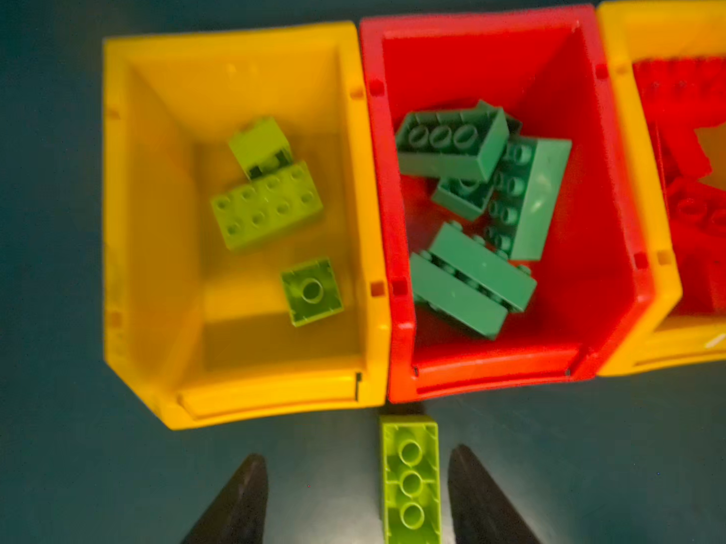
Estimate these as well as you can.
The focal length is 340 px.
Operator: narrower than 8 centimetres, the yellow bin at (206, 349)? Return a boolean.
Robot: false
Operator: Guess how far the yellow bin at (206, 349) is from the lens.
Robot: 21.4 centimetres
